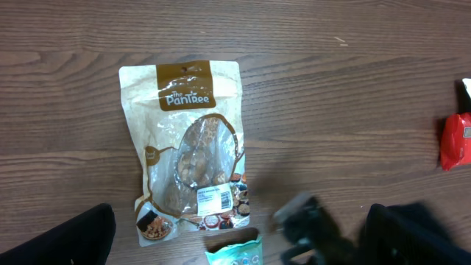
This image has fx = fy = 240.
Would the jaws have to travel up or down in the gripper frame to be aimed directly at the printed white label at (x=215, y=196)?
Down

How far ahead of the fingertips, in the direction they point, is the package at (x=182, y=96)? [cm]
Approx. 21.5 cm

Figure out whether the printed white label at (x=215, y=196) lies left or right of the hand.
Left

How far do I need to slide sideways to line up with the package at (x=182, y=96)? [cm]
6.7 cm left

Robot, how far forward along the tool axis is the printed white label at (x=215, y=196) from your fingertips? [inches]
Approx. 6.9 in

